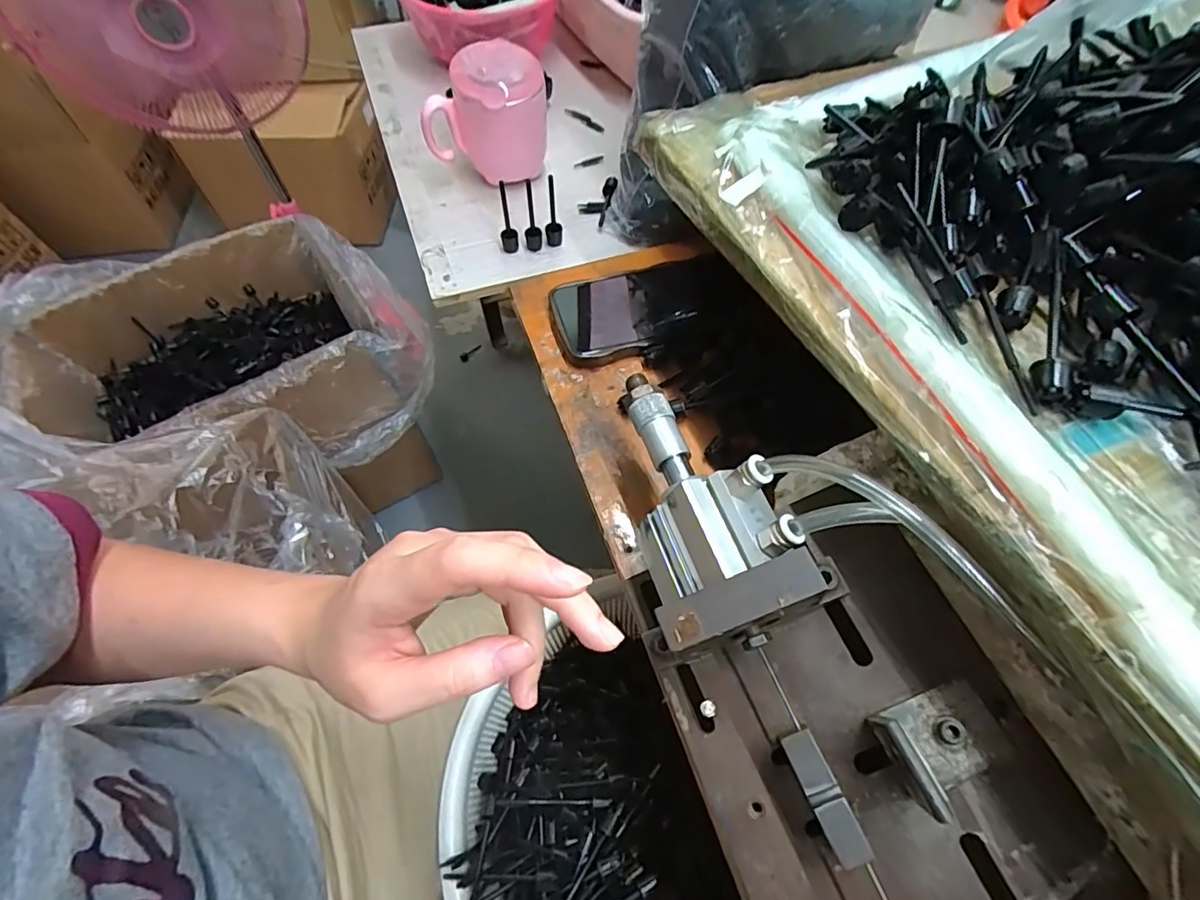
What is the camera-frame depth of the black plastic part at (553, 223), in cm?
46.8
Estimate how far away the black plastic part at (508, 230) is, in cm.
46.2
